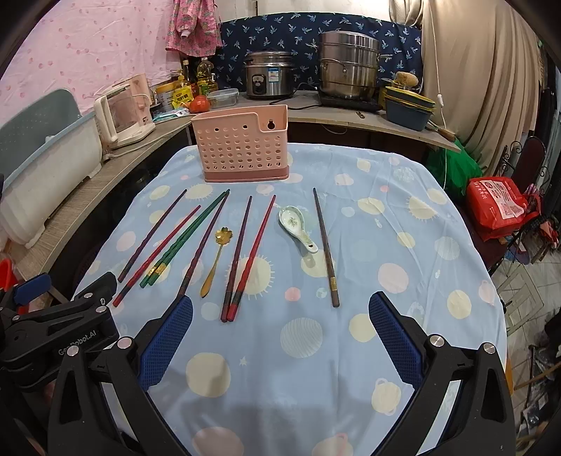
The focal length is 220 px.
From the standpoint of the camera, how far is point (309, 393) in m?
0.17

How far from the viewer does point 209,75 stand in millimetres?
860

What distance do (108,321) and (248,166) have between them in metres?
0.38

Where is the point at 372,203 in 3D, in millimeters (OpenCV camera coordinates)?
(165, -60, 370)

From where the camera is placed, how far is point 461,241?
283 millimetres

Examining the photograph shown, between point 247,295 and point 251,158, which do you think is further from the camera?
point 251,158

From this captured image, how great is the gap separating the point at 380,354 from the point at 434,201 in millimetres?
336

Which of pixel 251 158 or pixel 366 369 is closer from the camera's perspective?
pixel 366 369

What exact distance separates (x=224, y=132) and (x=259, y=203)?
0.15 metres

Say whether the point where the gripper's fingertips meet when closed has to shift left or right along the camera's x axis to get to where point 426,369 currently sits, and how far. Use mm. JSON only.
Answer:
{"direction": "right", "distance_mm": 50}

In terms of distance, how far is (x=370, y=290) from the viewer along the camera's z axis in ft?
0.83

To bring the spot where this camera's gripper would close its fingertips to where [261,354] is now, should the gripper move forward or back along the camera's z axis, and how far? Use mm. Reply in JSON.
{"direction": "forward", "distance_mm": 76}

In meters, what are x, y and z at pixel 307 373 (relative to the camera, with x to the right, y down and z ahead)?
(0.026, 0.140, 0.188)

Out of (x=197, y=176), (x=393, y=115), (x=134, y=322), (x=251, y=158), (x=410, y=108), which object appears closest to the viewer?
(x=134, y=322)

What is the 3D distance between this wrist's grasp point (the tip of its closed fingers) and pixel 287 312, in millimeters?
124

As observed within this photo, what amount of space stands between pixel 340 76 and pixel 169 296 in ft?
3.09

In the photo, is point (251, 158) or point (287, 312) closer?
point (287, 312)

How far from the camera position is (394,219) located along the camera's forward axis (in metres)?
0.34

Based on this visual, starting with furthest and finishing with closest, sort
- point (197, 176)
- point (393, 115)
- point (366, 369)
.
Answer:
point (393, 115) > point (197, 176) > point (366, 369)

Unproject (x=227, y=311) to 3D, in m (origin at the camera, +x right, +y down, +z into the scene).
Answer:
(-0.064, 0.089, 0.239)

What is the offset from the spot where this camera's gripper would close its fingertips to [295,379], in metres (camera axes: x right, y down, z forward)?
(0.013, 0.107, 0.056)

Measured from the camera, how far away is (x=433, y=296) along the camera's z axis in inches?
9.14

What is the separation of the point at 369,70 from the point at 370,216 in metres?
0.76

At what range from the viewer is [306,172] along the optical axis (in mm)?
453

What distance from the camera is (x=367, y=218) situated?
0.34 m

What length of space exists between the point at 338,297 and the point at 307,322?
48 millimetres

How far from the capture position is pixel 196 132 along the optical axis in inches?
14.66
